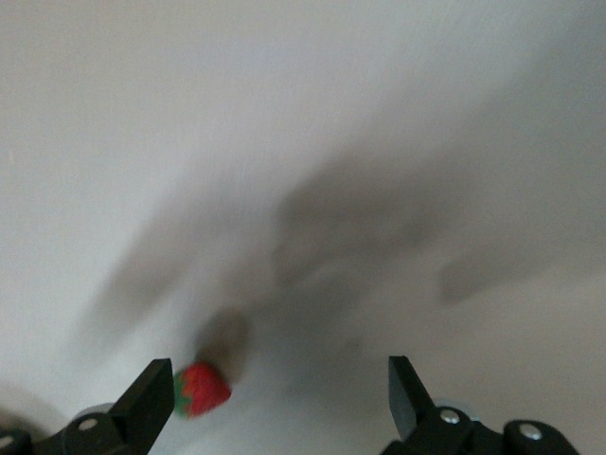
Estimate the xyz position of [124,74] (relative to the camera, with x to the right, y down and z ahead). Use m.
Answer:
(-0.091, -0.077, 0.182)

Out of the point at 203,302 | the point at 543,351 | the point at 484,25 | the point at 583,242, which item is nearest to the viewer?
the point at 484,25

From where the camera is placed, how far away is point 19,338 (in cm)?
27.6

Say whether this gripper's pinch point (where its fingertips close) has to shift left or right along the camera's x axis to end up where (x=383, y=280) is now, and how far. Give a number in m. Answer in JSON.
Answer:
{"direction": "right", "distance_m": 0.052}

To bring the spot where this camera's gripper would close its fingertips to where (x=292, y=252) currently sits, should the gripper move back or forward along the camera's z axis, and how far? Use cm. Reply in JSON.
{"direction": "forward", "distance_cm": 3.4}

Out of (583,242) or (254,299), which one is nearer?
(583,242)

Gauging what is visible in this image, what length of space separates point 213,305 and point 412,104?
0.517ft

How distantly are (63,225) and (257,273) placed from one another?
0.416 feet

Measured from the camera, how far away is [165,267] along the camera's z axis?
0.221 metres

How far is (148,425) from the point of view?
0.125 m

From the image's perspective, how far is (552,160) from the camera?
155mm

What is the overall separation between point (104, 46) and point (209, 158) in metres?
0.074

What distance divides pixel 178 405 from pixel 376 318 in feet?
0.455

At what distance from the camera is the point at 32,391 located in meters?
0.299

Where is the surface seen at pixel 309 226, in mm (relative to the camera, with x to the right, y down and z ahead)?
(2, -2, 190)

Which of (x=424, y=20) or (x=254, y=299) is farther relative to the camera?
(x=254, y=299)

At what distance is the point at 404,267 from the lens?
0.613 ft

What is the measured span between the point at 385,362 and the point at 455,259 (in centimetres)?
7.5

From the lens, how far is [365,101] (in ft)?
0.533

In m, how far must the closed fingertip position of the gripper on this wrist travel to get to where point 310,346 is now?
0.057

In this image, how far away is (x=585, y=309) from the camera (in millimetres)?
174

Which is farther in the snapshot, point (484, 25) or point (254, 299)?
point (254, 299)

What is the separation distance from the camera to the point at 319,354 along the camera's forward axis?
21.9 centimetres

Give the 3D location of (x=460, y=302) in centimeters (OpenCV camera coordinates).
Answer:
(7.9, 3.8, 18.7)

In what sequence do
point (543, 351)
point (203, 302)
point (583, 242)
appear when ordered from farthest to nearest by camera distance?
point (203, 302)
point (543, 351)
point (583, 242)

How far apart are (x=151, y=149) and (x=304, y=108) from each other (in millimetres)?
86

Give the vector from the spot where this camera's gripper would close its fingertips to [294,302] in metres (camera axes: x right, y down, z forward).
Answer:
(0.004, -0.018, 0.046)
